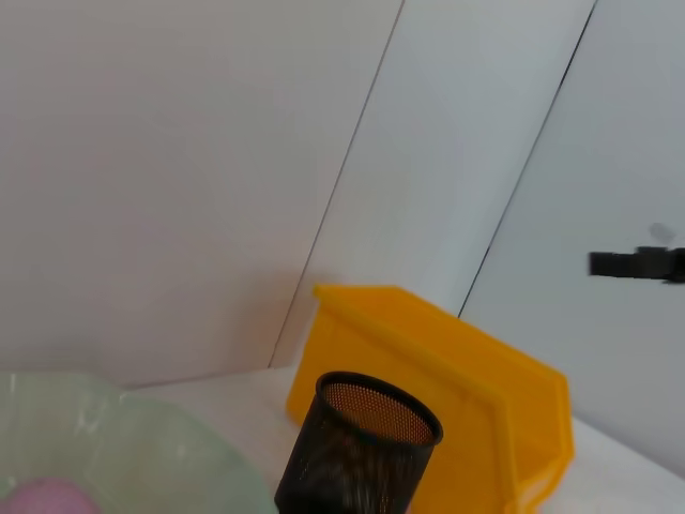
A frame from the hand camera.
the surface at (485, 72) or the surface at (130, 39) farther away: The surface at (485, 72)
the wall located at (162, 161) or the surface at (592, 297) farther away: The surface at (592, 297)
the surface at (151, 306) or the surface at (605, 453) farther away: The surface at (605, 453)
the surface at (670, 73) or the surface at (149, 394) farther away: The surface at (670, 73)
